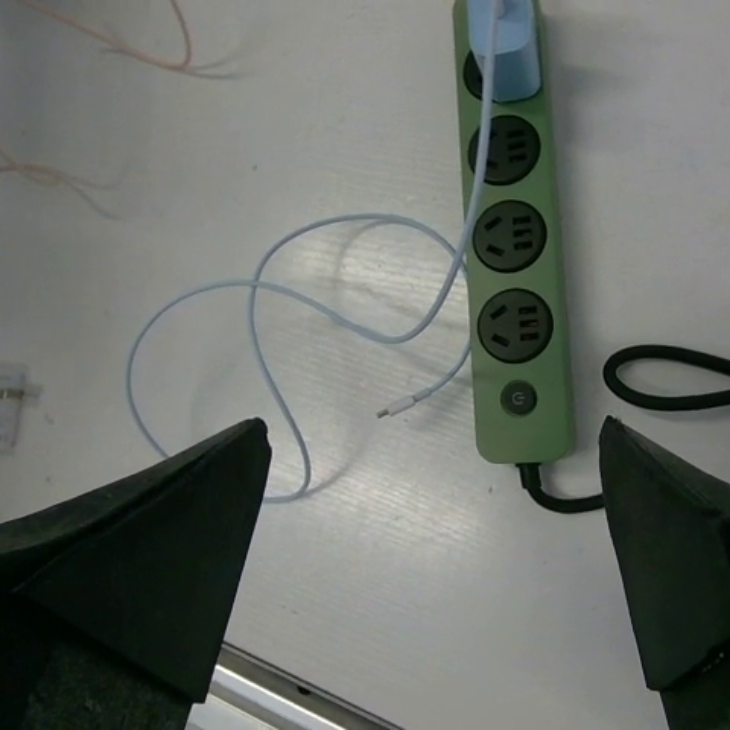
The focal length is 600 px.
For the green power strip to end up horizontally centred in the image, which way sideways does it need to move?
left
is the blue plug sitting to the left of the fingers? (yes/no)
no
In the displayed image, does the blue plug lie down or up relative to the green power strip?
up
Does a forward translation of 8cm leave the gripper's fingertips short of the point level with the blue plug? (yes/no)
yes
